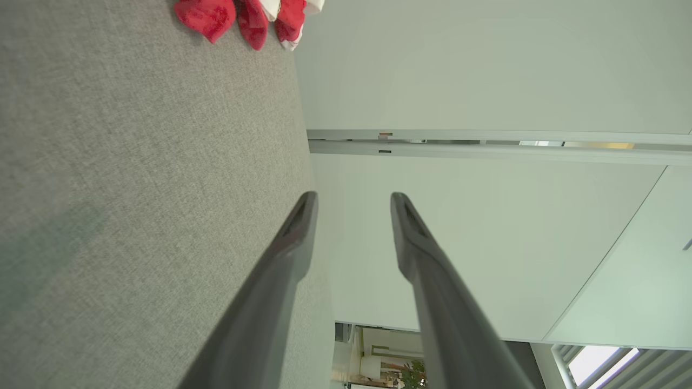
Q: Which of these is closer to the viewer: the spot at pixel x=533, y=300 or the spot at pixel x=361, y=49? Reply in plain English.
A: The spot at pixel x=361, y=49.
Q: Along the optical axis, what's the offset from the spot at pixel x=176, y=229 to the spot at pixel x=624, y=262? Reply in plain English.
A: It's 663 millimetres farther away.
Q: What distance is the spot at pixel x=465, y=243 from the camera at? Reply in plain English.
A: It's roughly 892 millimetres from the lens.
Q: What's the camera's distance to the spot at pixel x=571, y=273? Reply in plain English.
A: Roughly 890 millimetres from the viewpoint.
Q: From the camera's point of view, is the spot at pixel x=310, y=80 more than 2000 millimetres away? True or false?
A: false
